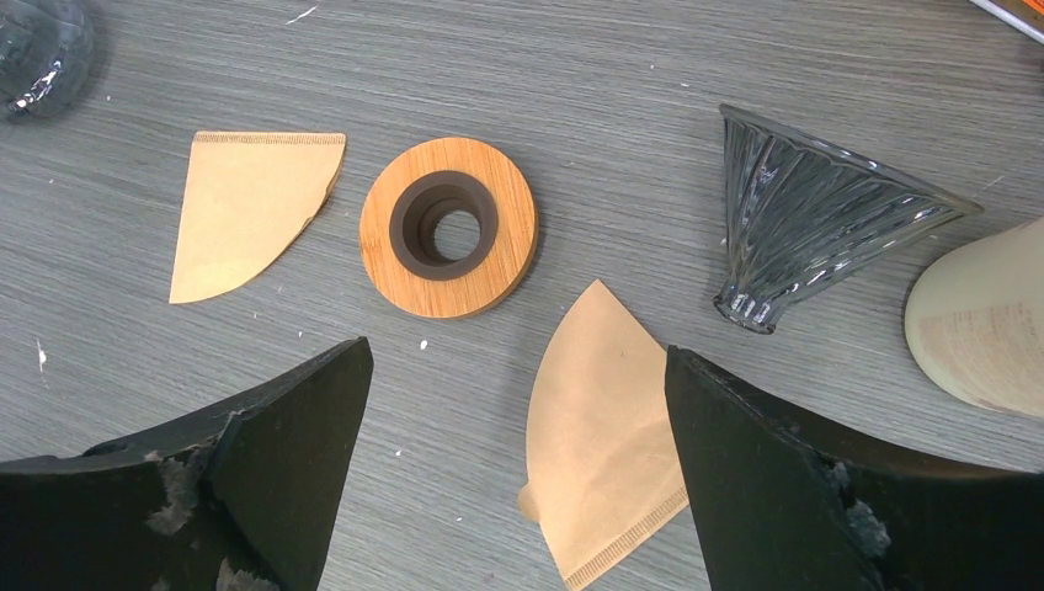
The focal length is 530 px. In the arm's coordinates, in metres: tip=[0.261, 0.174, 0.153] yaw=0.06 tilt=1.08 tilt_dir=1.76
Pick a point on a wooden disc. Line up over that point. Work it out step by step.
Wooden disc: pixel (425, 187)
Spot straight below the gripper: (579, 376)
Offset right in the image ≈ -0.079 m
Offset up in the image ≈ 0.101 m
Image right, in the arm's axes = (cos(yaw), sin(yaw)) = (cos(0.06), sin(0.06)) = (0.998, 0.060)
Image up, in the arm's axes = (-sin(yaw), cos(yaw)) = (-0.060, 0.998)
Move = offset right × image right + offset up × image up = -0.079 × (0.998, 0.060) + 0.101 × (-0.060, 0.998) = (-0.085, 0.096) m
Target = tip + move = (0.261, 0.174) + (-0.085, 0.096) = (0.176, 0.270) m
Distance to move = √((-0.085)² + 0.096²) = 0.128 m
Lined up to begin with (within 0.02 m)? 0.128 ≥ 0.02, so no
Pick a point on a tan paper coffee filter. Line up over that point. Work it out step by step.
Tan paper coffee filter: pixel (603, 493)
Spot straight below the gripper: (579, 376)
Offset right in the image ≈ 0.010 m
Offset up in the image ≈ -0.059 m
Image right, in the arm's axes = (cos(yaw), sin(yaw)) = (cos(0.06), sin(0.06)) = (0.998, 0.060)
Image up, in the arm's axes = (-sin(yaw), cos(yaw)) = (-0.060, 0.998)
Move = offset right × image right + offset up × image up = 0.010 × (0.998, 0.060) + (-0.059) × (-0.060, 0.998) = (0.014, -0.058) m
Target = tip + move = (0.261, 0.174) + (0.014, -0.058) = (0.275, 0.116) m
Distance to move = √(0.014² + (-0.058)²) = 0.060 m
Lined up to begin with (within 0.02 m)? 0.060 ≥ 0.02, so no
